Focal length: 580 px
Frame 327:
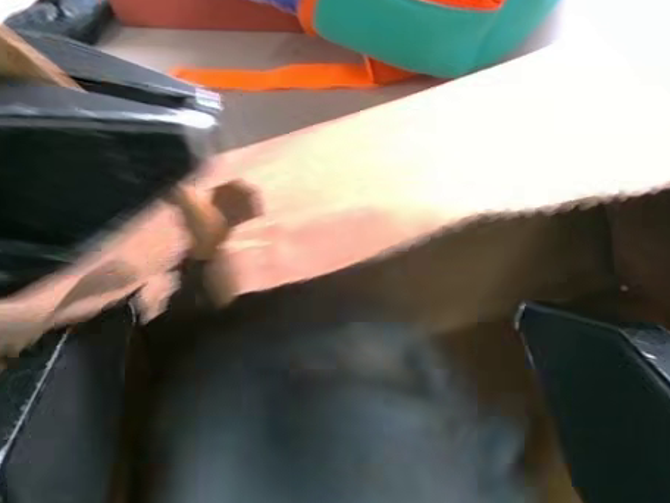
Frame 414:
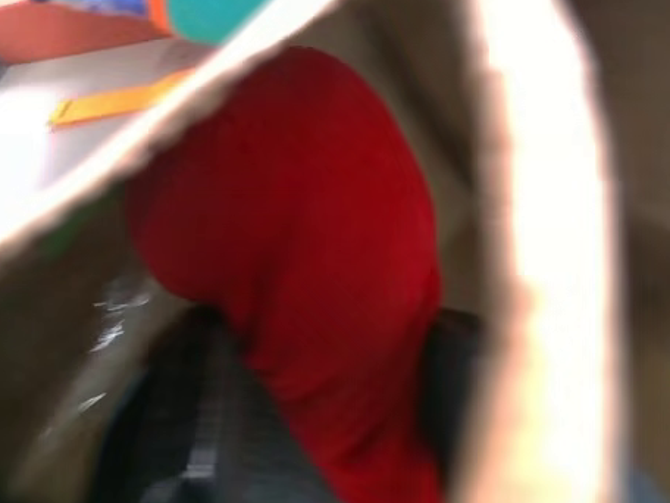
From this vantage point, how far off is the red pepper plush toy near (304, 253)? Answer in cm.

around 7.1 cm

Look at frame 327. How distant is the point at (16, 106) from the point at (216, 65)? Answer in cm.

around 38.6 cm

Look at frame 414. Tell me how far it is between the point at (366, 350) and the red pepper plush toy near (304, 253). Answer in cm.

around 1.6 cm

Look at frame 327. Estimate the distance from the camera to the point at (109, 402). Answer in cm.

around 7.6 cm

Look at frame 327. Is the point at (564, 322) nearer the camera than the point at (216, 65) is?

yes

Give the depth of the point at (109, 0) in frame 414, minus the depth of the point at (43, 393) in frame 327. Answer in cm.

22.1 cm

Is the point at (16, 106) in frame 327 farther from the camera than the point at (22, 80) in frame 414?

no

